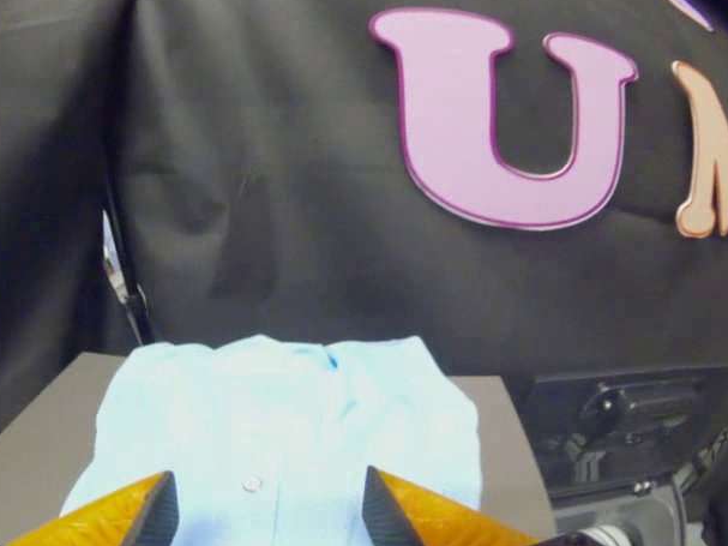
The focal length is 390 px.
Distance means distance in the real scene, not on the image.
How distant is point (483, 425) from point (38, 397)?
34.1cm

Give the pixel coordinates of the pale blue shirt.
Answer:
(282, 417)

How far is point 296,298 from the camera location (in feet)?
1.577

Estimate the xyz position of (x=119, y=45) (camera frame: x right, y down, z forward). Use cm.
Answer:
(-23.6, -30.2, 29.5)

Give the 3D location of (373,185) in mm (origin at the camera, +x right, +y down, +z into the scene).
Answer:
(14, -111, 427)

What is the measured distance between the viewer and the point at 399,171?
1.381ft

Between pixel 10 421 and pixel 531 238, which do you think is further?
pixel 531 238

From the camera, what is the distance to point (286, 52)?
355mm

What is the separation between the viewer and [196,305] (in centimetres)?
45.6

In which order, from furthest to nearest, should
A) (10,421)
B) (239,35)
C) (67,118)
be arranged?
(239,35) → (67,118) → (10,421)

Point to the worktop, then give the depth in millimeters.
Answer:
(18, 465), 144 millimeters

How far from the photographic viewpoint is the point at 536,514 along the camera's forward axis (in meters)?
0.169

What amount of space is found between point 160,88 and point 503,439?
1.586ft

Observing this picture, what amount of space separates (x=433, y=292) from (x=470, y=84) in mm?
286

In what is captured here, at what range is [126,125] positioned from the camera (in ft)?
1.149

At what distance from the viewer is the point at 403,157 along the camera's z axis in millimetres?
415

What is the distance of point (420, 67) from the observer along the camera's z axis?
37.0 cm

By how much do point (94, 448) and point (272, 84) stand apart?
41.3cm

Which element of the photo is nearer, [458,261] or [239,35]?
[239,35]
